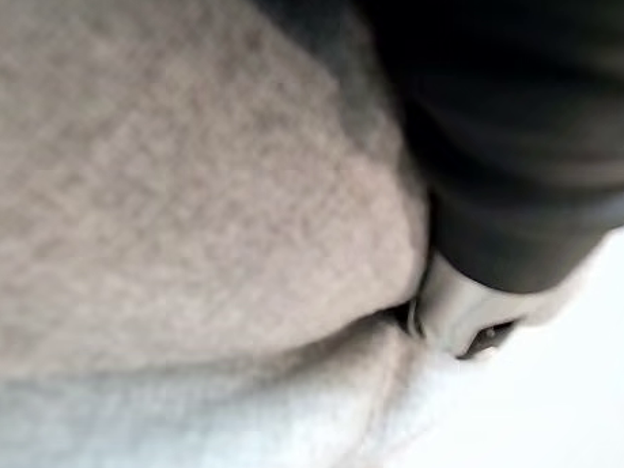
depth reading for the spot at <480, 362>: 8.7 cm.
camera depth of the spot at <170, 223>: 5.3 cm.
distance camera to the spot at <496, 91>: 4.9 cm.
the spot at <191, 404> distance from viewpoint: 6.2 cm.
